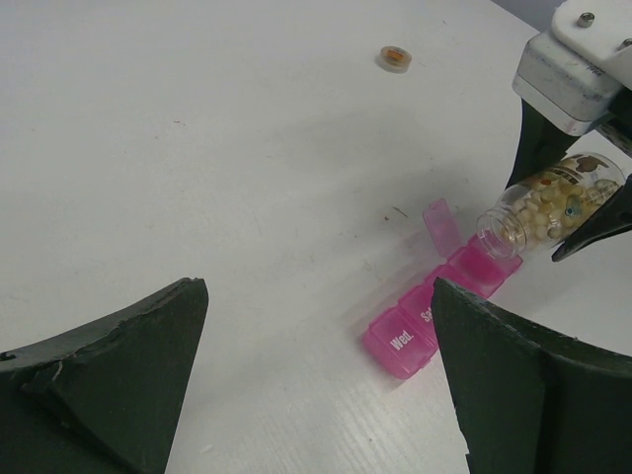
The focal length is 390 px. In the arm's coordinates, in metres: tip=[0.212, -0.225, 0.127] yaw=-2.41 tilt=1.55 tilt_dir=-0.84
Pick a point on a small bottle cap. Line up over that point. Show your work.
Small bottle cap: at (394, 58)
Where the gripper would land: (283, 381)
Error right in the picture: about 0.103 m
Error up in the picture: about 0.384 m
Picture right, in the arm's axes = (cos(yaw), sin(yaw)) = (cos(-2.41), sin(-2.41)) = (-0.744, -0.668)
Picture up, in the arm's axes = (-sin(yaw), cos(yaw)) = (0.668, -0.744)
Move = error right * picture right + error up * picture up = 0.103 * (-0.744, -0.668) + 0.384 * (0.668, -0.744) = (0.180, -0.355) m
Goal = tip + move = (0.212, -0.225) + (0.180, -0.355) = (0.392, -0.580) m
Length of the move = sqrt(0.180^2 + (-0.355)^2) = 0.398 m
Lined up already (within 0.02 m)? 0.398 >= 0.02, so no
